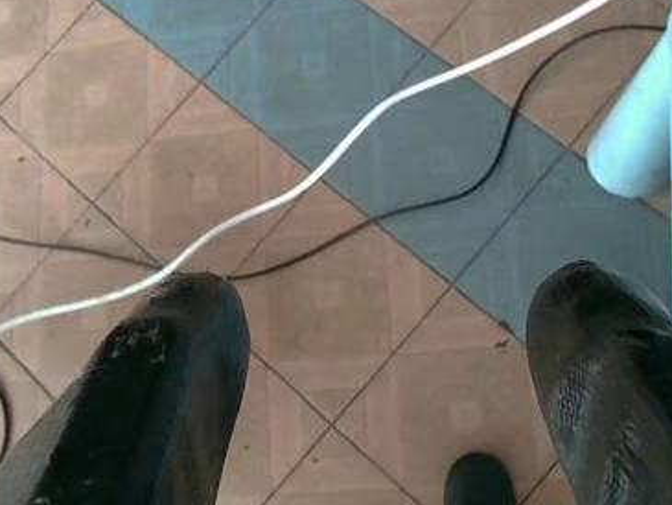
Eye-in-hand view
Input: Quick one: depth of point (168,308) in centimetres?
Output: 8.2
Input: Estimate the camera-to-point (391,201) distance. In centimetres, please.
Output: 81.5
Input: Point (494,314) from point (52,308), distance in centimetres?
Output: 50.6
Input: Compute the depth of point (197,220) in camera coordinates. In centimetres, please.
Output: 85.8
